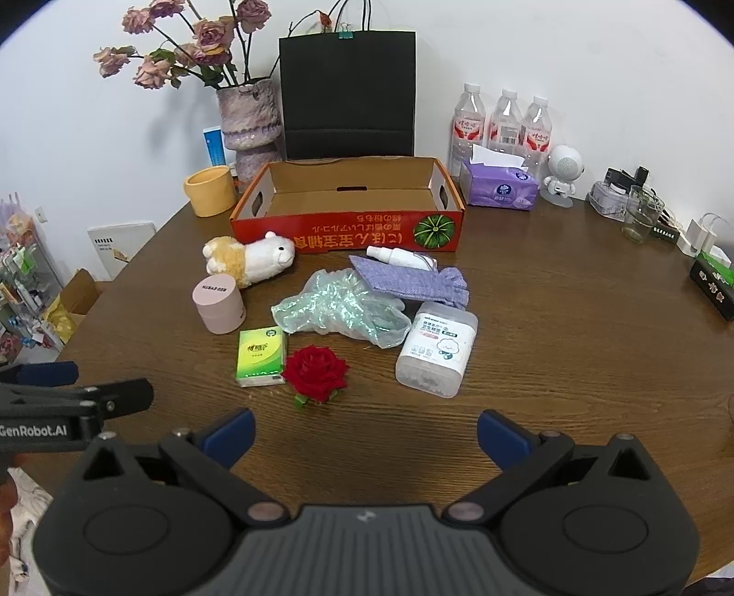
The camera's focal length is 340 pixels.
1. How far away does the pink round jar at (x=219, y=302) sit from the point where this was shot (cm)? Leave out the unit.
35.3
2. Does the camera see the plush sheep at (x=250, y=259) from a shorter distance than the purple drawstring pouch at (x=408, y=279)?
No
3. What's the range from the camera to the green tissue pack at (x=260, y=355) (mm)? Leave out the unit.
338
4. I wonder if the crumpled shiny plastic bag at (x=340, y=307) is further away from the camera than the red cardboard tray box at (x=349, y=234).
No
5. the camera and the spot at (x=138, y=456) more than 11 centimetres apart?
No
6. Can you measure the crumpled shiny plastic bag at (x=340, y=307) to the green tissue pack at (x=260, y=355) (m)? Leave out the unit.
0.096
